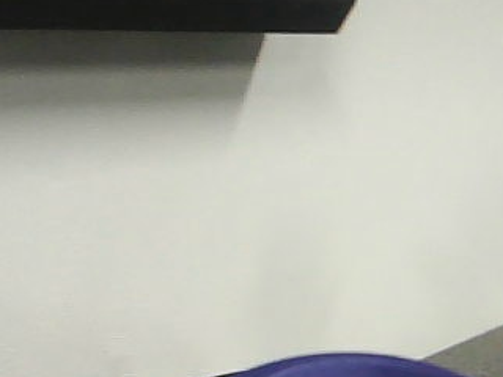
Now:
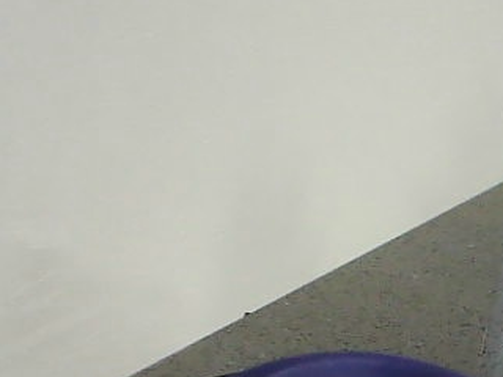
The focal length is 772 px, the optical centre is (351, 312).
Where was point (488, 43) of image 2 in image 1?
[498, 207]
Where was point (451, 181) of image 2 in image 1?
[466, 318]
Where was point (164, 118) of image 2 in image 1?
[224, 259]
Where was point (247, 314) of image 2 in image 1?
out of view
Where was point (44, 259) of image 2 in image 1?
[123, 361]
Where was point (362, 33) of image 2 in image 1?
[387, 199]
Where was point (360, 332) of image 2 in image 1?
out of view
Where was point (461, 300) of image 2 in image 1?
out of view
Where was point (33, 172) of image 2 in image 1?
[124, 295]
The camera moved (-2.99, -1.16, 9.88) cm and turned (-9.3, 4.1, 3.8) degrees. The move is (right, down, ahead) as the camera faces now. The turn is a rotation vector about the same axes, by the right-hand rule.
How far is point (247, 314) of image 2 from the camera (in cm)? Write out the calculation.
Match in image 1: out of view, so can't triangulate
Depth by eye: about 50.6 cm
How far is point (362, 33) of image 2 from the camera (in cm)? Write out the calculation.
Match in image 1: (387, 199)
Lens distortion: small
Corrected for the turn = (387, 199) rotated by (9.3, -4.1, -3.8) degrees = (320, 66)
Parallax in x = 320 - 362 = -42 px
Pixels from centre = 320 - 351 = -31 px
Depth = (focal length * move right - pixels from centre * move ahead) / parallax = (772 * (-2.99) - (-31) * 9.88) / (-42) = (-2308.28 - (-306.28)) / (-42) = -2002 / (-42) = 47.7 cm
